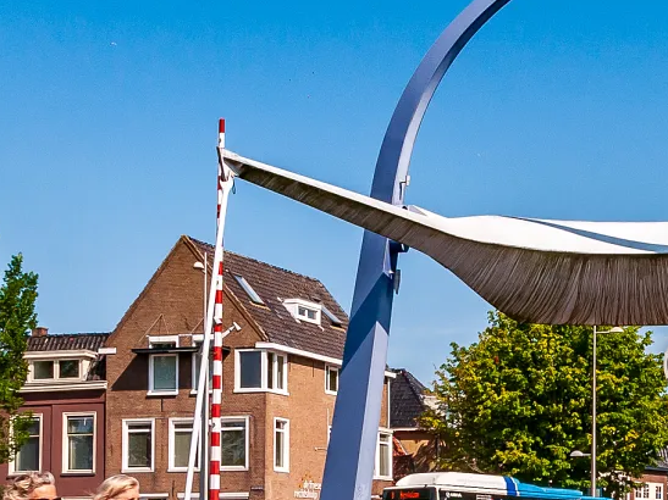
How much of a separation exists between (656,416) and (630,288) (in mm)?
39151

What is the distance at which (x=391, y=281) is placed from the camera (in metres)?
30.2

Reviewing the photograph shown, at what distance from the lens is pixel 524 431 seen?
6060 centimetres

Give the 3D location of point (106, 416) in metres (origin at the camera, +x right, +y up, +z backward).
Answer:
(-7.82, -5.81, -56.28)

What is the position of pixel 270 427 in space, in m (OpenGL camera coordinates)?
(-2.12, -5.96, -53.65)

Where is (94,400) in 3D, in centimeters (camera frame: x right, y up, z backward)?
(-829, -530, -5675)

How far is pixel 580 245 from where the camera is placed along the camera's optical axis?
78.6 ft

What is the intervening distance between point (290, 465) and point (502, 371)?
34.6ft

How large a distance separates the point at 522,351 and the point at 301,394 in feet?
31.9

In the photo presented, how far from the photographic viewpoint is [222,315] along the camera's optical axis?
179 ft

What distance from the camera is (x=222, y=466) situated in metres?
54.9

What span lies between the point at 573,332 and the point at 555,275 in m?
36.9

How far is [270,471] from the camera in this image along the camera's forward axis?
53.4 m

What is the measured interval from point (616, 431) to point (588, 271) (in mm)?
37814

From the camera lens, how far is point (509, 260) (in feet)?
80.8

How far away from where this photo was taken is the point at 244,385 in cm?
5414

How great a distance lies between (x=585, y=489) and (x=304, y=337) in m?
12.9

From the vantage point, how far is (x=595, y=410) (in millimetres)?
58038
